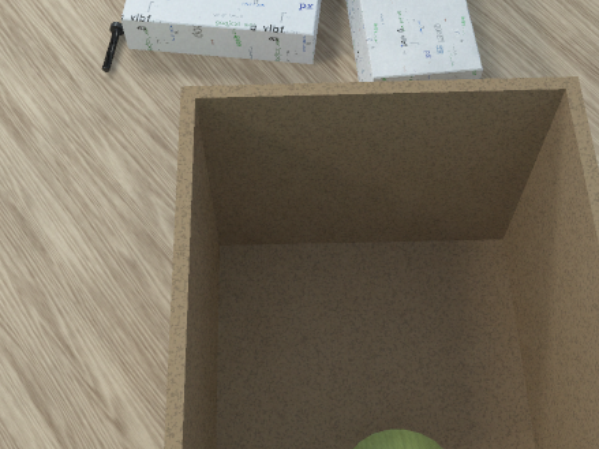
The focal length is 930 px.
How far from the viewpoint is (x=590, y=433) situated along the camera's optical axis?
1.477 feet

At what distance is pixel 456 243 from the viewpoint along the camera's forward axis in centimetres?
61.3

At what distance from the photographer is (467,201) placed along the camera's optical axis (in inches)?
22.34

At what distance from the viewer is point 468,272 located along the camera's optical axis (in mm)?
604

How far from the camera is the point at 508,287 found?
59.9 centimetres

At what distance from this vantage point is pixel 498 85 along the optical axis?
468 mm

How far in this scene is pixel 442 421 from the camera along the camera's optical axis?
55.9 centimetres

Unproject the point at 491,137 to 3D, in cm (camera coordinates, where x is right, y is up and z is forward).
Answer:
(10.4, 4.7, 50.4)

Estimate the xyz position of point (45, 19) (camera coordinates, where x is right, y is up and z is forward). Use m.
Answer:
(-0.195, 0.157, 0.705)

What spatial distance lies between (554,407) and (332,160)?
178 mm

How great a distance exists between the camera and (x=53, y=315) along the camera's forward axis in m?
0.593

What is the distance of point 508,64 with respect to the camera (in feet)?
2.244

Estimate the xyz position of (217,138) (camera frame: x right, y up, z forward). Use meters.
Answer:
(-0.044, 0.046, 0.498)
